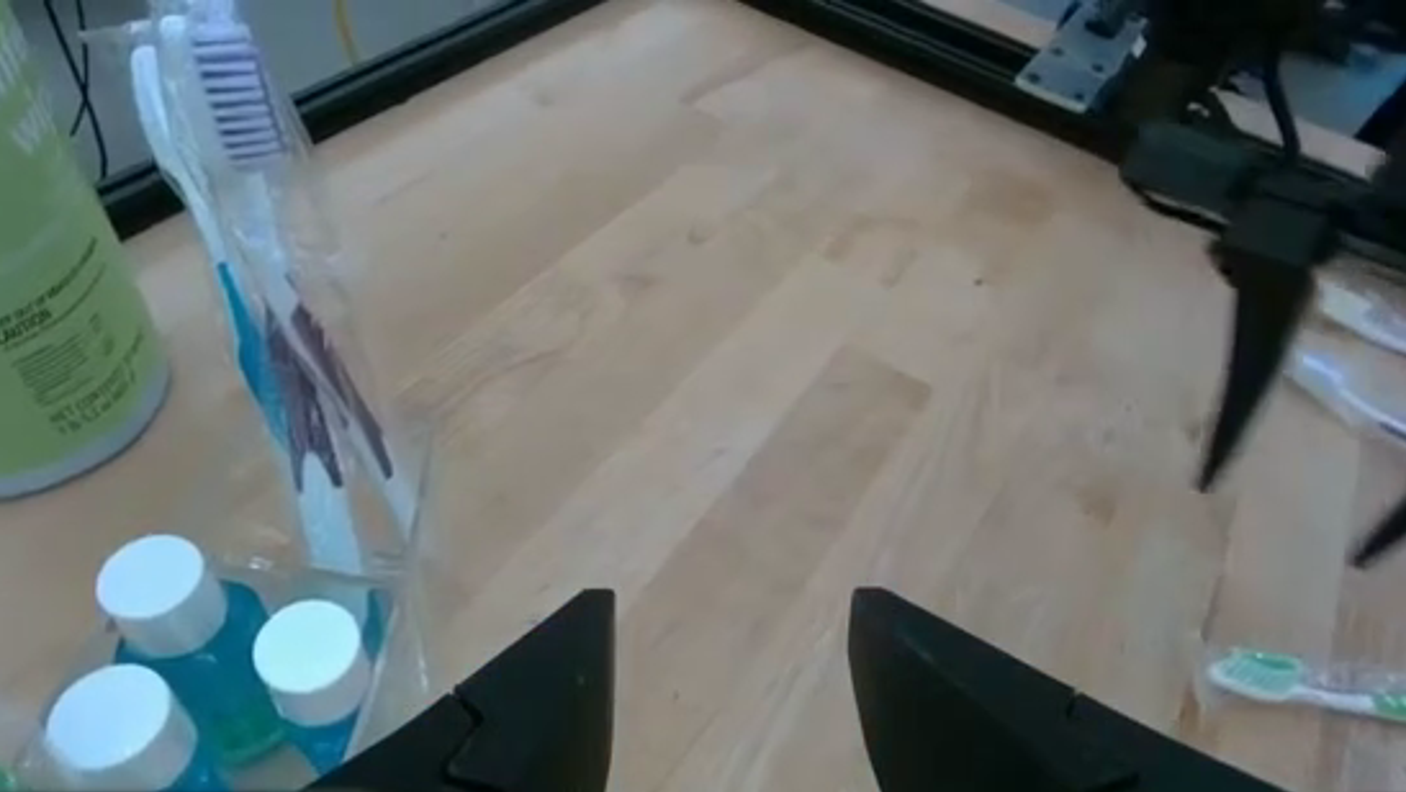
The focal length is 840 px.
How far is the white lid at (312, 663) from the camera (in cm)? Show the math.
True span ≈ 2.7 cm
Edges: (293, 604), (332, 721)
Apparent span = √((332 - 293)² + (721 - 604)²) = 123 px
Distance = focal length · true span / apparent span = 840 · 2.7 / 123 = 18.4 cm
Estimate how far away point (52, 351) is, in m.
0.270
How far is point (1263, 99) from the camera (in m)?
0.573
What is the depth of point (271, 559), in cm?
29.9
